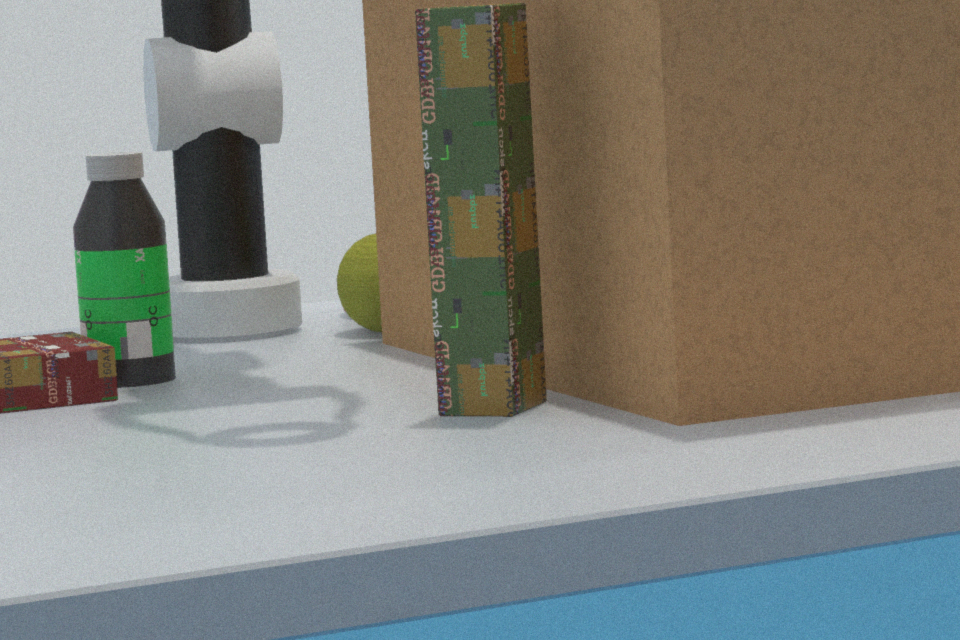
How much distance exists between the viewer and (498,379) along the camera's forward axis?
1.27 meters

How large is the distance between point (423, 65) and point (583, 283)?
0.13m

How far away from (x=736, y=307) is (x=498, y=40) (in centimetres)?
16.5

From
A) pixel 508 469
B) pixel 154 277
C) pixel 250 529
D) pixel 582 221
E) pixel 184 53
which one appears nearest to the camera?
pixel 250 529

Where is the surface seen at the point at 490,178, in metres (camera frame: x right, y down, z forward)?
(0.005, -0.065, 1.257)

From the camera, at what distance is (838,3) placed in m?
1.23

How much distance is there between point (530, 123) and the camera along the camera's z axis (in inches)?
50.85

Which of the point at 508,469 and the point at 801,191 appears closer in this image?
the point at 508,469

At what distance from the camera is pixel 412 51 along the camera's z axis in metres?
1.48

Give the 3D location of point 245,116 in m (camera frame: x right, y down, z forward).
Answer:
(-0.138, -0.120, 1.612)

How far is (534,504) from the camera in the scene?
105.0cm

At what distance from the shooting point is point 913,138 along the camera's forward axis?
49.16 inches

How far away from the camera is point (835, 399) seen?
4.086 ft

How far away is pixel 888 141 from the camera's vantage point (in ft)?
4.08

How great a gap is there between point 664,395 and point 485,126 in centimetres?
14.9

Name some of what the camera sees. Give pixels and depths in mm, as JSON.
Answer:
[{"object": "bottle", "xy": [124, 270], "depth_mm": 1436}]

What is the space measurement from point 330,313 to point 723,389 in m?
0.55

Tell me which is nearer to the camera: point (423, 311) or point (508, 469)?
point (508, 469)
